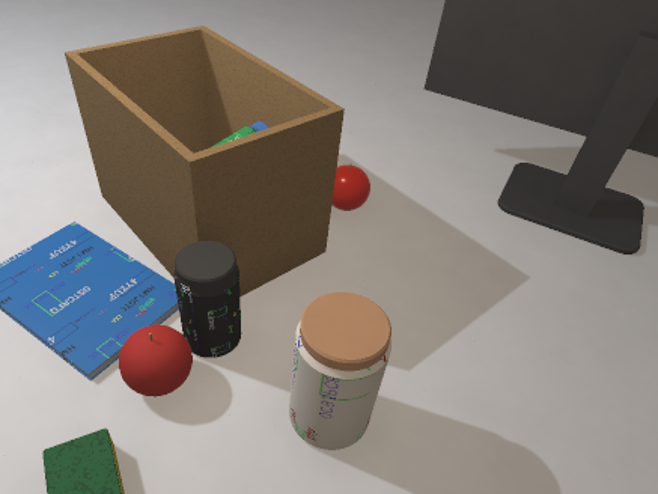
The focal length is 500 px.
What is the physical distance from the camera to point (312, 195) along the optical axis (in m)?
0.63

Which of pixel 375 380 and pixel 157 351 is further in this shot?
pixel 157 351

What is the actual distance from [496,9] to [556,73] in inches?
5.03

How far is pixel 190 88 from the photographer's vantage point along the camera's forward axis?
0.76 m

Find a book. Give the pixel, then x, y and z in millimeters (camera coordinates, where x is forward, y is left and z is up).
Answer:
(79, 295), at (600, 307, -60)

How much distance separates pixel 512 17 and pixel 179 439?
717 millimetres

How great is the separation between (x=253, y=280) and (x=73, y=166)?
16.19 inches

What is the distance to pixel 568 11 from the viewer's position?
2.355 ft

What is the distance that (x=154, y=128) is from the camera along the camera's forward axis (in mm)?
508

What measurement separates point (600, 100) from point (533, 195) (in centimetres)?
17.4

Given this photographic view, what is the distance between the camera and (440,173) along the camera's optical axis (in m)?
0.91

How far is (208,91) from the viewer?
774mm

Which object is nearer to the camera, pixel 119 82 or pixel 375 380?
pixel 375 380

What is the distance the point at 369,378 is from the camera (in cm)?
42.1

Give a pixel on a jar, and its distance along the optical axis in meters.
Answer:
(208, 297), 0.494 meters

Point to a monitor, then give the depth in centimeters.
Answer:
[624,48], 71.3 centimeters

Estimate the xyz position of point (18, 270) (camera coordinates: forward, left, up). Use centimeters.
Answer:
(62.0, 39.5, -3.0)

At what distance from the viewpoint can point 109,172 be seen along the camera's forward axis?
686 millimetres

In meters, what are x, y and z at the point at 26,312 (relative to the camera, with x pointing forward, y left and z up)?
(0.573, 0.357, -0.077)
